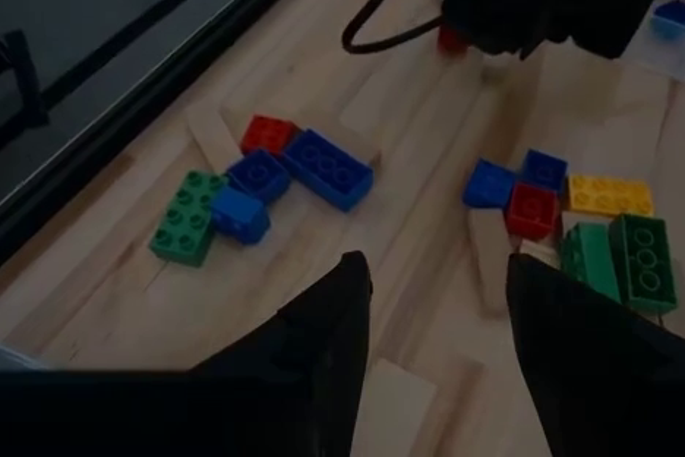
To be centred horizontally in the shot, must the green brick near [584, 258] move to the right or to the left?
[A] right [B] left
B
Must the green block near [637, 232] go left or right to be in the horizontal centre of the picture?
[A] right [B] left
B
